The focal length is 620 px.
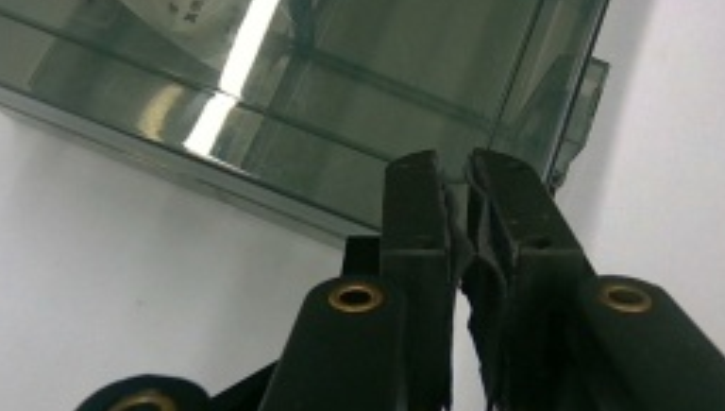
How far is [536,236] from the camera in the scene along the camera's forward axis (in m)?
0.082

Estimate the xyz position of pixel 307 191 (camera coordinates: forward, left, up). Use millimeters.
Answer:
(163, 14, 4)

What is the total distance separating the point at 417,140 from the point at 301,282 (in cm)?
4.9

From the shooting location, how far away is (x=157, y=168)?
0.162 metres

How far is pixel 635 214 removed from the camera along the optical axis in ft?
0.540

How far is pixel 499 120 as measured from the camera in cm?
17.1

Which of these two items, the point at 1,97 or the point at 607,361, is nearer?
the point at 607,361

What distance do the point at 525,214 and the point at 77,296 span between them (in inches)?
4.59

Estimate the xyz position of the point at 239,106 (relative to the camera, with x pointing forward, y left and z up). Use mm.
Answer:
(166, 32, 26)

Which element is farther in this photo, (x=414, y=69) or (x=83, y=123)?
(x=414, y=69)

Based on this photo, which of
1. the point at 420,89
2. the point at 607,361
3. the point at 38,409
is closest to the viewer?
the point at 607,361

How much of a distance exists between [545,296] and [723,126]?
0.419 feet

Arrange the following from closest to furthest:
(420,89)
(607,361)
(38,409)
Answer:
(607,361), (38,409), (420,89)

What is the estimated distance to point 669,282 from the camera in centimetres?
15.9

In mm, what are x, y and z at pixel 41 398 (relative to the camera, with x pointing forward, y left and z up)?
(149, 75, -45)

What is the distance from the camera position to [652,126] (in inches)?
6.78

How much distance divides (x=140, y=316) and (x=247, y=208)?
3.7cm

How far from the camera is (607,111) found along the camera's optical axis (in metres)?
0.173

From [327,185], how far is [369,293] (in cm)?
8.9

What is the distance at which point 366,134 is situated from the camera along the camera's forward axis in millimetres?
168

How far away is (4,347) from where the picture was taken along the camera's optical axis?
15.2 cm

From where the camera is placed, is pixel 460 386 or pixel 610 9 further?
pixel 610 9

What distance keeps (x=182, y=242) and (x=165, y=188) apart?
0.049ft
